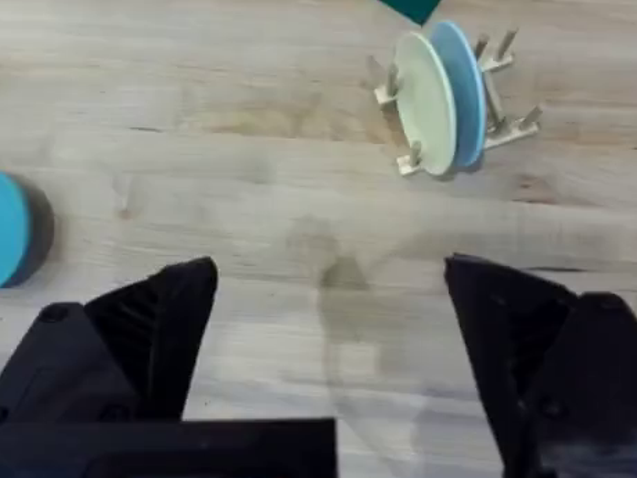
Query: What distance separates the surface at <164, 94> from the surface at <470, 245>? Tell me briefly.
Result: Around 32.6 centimeters, point to point.
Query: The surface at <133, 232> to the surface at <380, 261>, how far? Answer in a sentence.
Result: It's about 23.7 centimeters.
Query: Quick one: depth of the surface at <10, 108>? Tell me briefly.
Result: Around 51.2 centimeters.
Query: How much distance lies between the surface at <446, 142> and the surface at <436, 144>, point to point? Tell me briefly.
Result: About 2.1 centimeters.
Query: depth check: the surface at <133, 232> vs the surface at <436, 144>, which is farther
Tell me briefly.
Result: Looks like the surface at <133, 232>.
